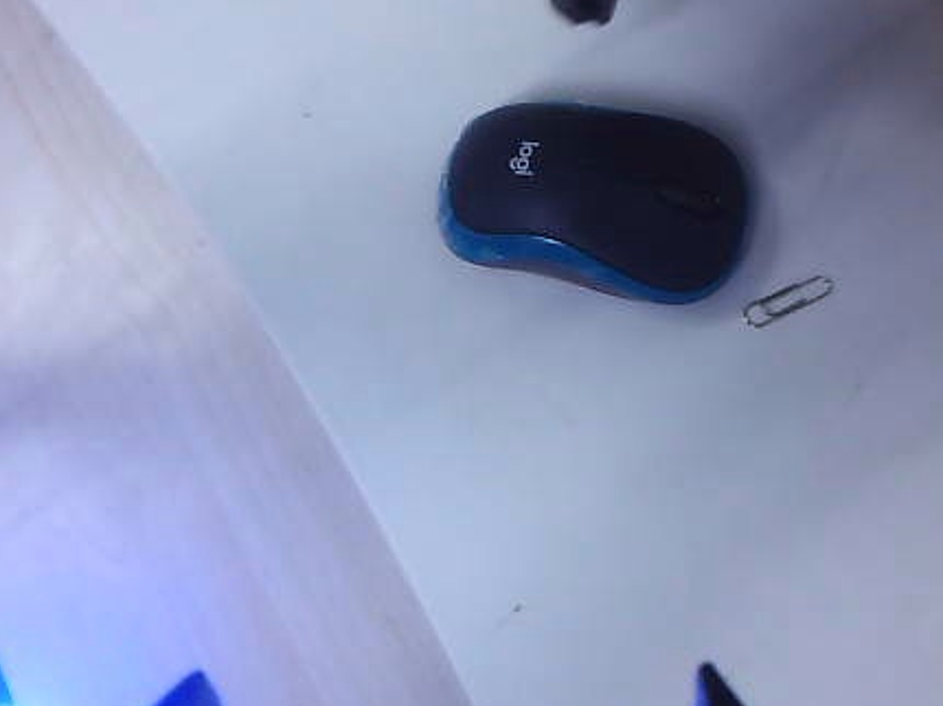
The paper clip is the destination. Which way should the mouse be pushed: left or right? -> Right.
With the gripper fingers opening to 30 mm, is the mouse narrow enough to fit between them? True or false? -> False.
